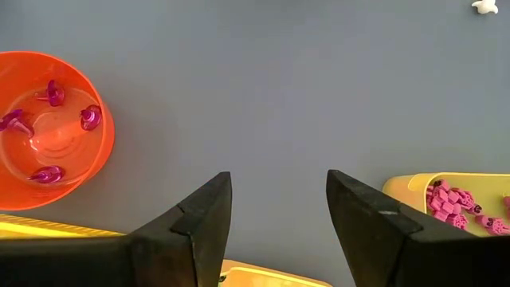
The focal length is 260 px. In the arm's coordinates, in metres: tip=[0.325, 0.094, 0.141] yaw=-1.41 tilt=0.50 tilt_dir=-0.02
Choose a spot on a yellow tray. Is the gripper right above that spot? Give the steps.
Yellow tray: at (488, 186)
Going straight down, the gripper lands at: (250, 181)
Offset right in the picture ≈ 0.264 m
Offset up in the picture ≈ -0.004 m
Picture right, in the arm's axes = (cos(yaw), sin(yaw)) = (cos(-1.41), sin(-1.41)) = (0.160, -0.987)
Picture up, in the arm's axes = (-sin(yaw), cos(yaw)) = (0.987, 0.160)
Move = offset right × picture right + offset up × picture up = 0.264 × (0.160, -0.987) + (-0.004) × (0.987, 0.160) = (0.038, -0.261) m
Goal = tip + move = (0.325, 0.094) + (0.038, -0.261) = (0.363, -0.167) m
Length of the move = √(0.038² + (-0.261)²) = 0.264 m
Lined up (within 0.02 m)? 0.264 ≥ 0.02, so no
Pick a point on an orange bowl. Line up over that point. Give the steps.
Orange bowl: at (66, 147)
Going straight down, the gripper lands at: (250, 181)
Offset right in the picture ≈ -0.167 m
Offset up in the picture ≈ 0.029 m
Picture right, in the arm's axes = (cos(yaw), sin(yaw)) = (cos(-1.41), sin(-1.41)) = (0.160, -0.987)
Picture up, in the arm's axes = (-sin(yaw), cos(yaw)) = (0.987, 0.160)
Move = offset right × picture right + offset up × picture up = -0.167 × (0.160, -0.987) + 0.029 × (0.987, 0.160) = (0.002, 0.169) m
Goal = tip + move = (0.325, 0.094) + (0.002, 0.169) = (0.327, 0.263) m
Length of the move = √(0.002² + 0.169²) = 0.169 m
Lined up already (within 0.02 m)? 0.169 ≥ 0.02, so no
